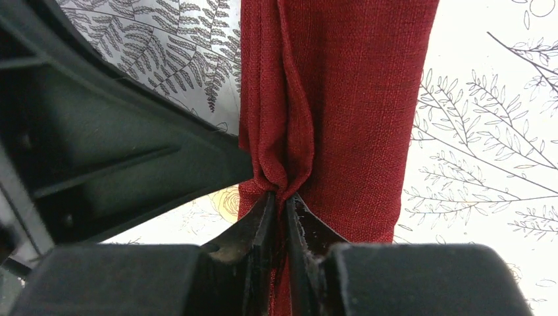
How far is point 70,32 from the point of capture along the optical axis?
0.112 m

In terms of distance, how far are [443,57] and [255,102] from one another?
0.279 ft

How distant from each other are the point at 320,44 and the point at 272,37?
0.021 meters

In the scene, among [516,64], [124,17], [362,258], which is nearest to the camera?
[362,258]

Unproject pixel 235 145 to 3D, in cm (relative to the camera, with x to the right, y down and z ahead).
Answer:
(-2.0, -0.7, 12.3)

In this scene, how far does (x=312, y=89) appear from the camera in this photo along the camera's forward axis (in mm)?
130

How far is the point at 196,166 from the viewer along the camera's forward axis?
11.8cm

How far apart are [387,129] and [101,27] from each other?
15.8 centimetres

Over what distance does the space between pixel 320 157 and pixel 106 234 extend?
93 millimetres

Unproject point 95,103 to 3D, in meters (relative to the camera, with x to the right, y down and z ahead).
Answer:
(-0.064, -0.020, 0.097)

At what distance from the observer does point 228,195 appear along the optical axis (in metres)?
0.166

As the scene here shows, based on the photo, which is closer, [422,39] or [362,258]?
[362,258]

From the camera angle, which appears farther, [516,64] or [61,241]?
[516,64]

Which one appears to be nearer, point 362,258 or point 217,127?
point 362,258

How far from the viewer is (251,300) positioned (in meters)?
0.067

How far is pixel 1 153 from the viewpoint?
8.0cm

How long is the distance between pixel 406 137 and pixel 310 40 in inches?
2.41

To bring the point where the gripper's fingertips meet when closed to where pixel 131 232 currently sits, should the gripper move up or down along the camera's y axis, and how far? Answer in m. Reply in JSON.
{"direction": "down", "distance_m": 0.029}

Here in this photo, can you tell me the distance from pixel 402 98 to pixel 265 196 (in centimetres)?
7.3

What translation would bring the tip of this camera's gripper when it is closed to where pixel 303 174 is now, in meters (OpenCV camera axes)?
(0.011, -0.012, -0.019)

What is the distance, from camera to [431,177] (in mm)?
139

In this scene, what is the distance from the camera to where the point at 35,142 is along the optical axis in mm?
94

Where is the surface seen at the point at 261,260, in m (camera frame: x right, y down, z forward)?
(-0.006, 0.030, 0.087)

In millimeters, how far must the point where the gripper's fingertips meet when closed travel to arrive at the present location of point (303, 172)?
25

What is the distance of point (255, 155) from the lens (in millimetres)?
131

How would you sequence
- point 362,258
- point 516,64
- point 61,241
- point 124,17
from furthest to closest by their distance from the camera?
point 124,17 → point 516,64 → point 61,241 → point 362,258

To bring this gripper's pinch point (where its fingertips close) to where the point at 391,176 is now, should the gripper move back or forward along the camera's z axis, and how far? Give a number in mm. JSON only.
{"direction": "back", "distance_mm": 19}
